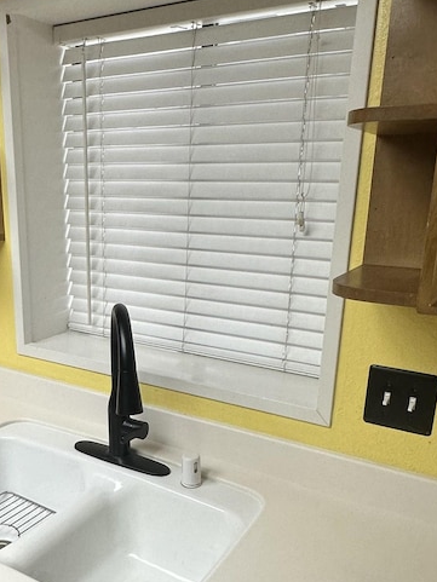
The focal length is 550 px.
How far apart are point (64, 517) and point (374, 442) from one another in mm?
674

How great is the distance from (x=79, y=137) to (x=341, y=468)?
1.14 metres

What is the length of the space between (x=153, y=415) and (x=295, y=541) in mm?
507

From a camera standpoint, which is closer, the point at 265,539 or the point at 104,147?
the point at 265,539

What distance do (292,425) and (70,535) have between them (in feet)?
1.78

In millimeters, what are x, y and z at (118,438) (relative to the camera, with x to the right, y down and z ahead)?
(-241, 354, 1271)

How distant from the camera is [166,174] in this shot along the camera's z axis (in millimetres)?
1499

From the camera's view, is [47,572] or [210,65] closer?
[47,572]

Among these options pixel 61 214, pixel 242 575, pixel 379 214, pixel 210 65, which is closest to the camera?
pixel 242 575

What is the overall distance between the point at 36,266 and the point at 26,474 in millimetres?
600

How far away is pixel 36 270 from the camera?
1.59m

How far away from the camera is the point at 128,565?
119 centimetres

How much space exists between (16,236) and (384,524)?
1175mm

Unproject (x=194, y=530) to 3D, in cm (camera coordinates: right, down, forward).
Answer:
(-5, 53, 117)

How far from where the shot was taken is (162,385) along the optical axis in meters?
1.38

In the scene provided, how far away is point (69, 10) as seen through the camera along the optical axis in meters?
1.41

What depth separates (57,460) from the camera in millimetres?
1355

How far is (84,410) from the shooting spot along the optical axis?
149 centimetres

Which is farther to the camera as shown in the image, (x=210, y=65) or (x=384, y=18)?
(x=210, y=65)

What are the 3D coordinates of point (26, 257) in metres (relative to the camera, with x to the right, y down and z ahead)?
(-0.56, -0.10, 1.55)

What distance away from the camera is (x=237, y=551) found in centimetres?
98

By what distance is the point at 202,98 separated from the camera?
1418 millimetres

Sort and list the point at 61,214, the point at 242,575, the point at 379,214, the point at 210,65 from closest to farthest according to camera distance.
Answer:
1. the point at 242,575
2. the point at 379,214
3. the point at 210,65
4. the point at 61,214
